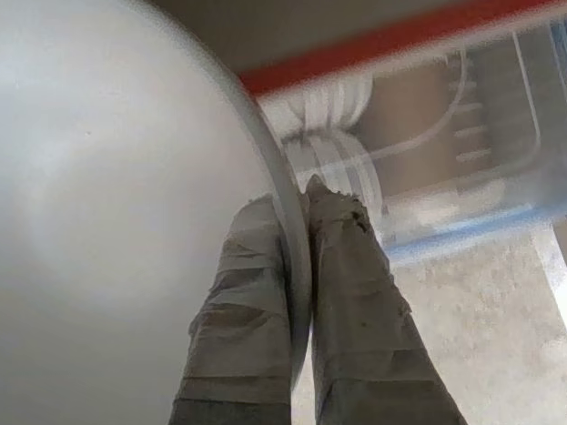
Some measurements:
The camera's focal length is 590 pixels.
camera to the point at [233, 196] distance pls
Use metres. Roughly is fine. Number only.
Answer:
0.14
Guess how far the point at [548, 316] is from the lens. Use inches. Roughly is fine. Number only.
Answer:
25
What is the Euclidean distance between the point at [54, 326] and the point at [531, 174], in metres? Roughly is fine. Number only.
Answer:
0.29
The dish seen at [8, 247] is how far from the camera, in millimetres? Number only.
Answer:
155
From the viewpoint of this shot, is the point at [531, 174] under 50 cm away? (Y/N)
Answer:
Y
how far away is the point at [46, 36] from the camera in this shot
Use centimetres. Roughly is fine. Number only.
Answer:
13
